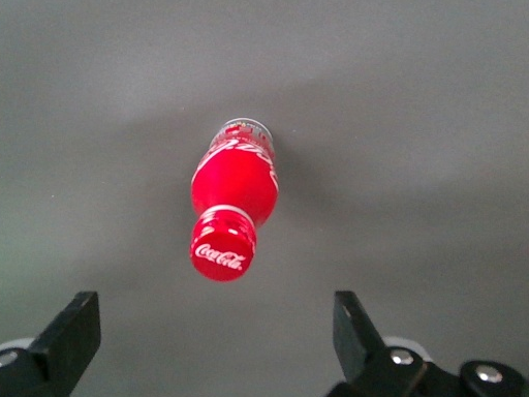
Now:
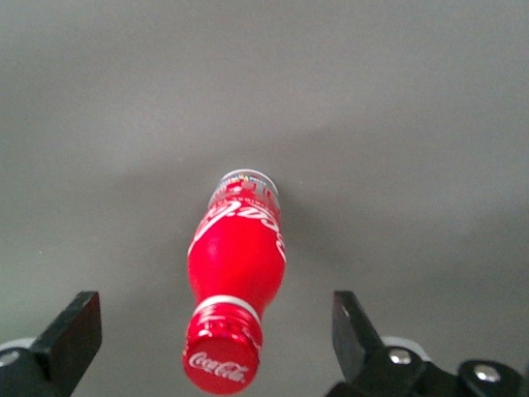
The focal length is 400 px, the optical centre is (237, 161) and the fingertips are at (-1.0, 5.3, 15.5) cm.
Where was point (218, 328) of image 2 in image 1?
[219, 225]
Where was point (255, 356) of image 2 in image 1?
[250, 248]
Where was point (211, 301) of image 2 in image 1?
[212, 209]
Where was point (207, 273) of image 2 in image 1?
[208, 191]
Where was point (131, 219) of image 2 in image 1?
[137, 165]
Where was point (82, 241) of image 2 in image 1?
[91, 185]
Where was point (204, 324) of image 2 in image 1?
[207, 223]
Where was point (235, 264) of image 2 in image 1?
[233, 183]
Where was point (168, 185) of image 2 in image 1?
[172, 133]
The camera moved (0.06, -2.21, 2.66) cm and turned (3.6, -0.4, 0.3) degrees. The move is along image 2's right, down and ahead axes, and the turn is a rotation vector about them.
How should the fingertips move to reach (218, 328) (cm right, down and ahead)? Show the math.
In image 1: (219, 225)
Lens distortion: small
Without the rotation = (219, 225) rotated by (-3.6, 0.4, -0.3) degrees = (222, 251)
Parallax in y = 251 - 328 = -77 px
Pixels from centre = 251 - 161 = 90 px
Depth = (focal length · move down - pixels from centre · move ahead) / parallax = (400 · (-2.21) - 90 · 2.66) / (-77) = (-884 - 239.4) / (-77) = -1123.4 / (-77) = 14.6 cm
Right of the camera = (x - centre x) · depth / focal length = (218 - 237) · 14.6 / 400 = -0.7 cm
Down from the camera = (y - centre y) · depth / focal length = (328 - 161) · 14.6 / 400 = 6.1 cm
From the fingertips = (right, down, depth) - fingertips = (-0.7, 6.1, 14.6) - (-1.0, 5.3, 15.5) = (0.3, 0.8, -0.9) cm
Is that point where the fingertips would close? yes
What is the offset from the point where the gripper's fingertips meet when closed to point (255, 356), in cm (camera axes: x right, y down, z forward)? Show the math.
In image 1: (250, 248)
Lens distortion: small
Without the rotation = (250, 248) rotated by (-3.6, 0.4, -0.3) degrees = (254, 275)
Parallax in y = 275 - 356 = -81 px
Pixels from centre = 275 - 161 = 114 px
Depth = (focal length · move down - pixels from centre · move ahead) / parallax = (400 · (-2.21) - 114 · 2.66) / (-81) = (-884 - 303.24) / (-81) = -1187.24 / (-81) = 14.7 cm
Right of the camera = (x - centre x) · depth / focal length = (255 - 237) · 14.7 / 400 = 0.7 cm
Down from the camera = (y - centre y) · depth / focal length = (356 - 161) · 14.7 / 400 = 7.2 cm
From the fingertips = (right, down, depth) - fingertips = (0.7, 7.2, 14.7) - (-1.0, 5.3, 15.5) = (1.7, 1.9, -0.8) cm
Is that point where the fingertips would close? maybe
